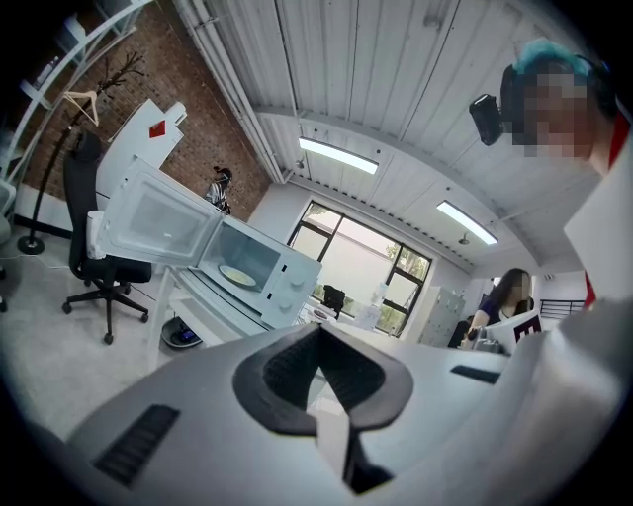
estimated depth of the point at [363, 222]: 3.04 metres
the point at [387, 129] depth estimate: 1.32 metres
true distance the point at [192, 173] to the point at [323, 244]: 2.54 metres
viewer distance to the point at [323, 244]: 3.07 metres
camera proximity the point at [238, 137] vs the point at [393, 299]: The point at [238, 137]
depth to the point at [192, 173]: 1.48 metres
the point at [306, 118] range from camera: 1.48 metres
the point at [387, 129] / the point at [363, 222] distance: 1.90 metres
